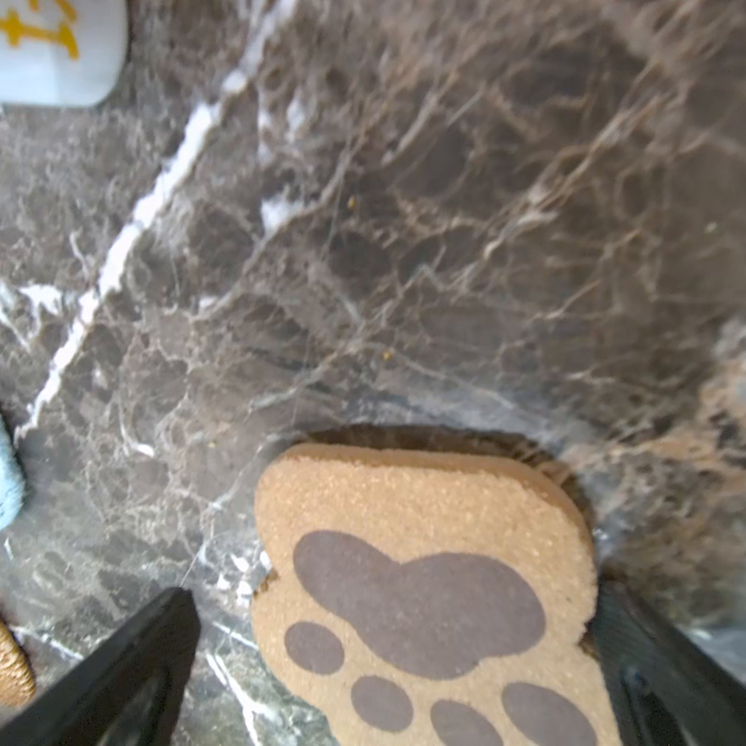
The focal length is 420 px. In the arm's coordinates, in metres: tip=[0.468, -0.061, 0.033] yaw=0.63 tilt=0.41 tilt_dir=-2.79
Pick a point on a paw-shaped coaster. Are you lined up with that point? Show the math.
Paw-shaped coaster: at (422, 610)
Where the gripper would land: (406, 574)
Error right in the picture ≈ 0.004 m
Error up in the picture ≈ -0.009 m
Picture right, in the arm's axes = (cos(yaw), sin(yaw)) = (cos(0.63), sin(0.63)) = (0.808, 0.589)
Picture up, in the arm's axes = (-sin(yaw), cos(yaw)) = (-0.589, 0.808)
Move = error right × picture right + error up × picture up = 0.004 × (0.808, 0.589) + (-0.009) × (-0.589, 0.808) = (0.009, -0.005) m
New position = tip + move = (0.468, -0.061) + (0.009, -0.005) = (0.477, -0.066) m
Length of the move = √(0.009² + (-0.005)²) = 0.010 m
Lined up (within 0.02 m)? 0.010 < 0.02, so yes
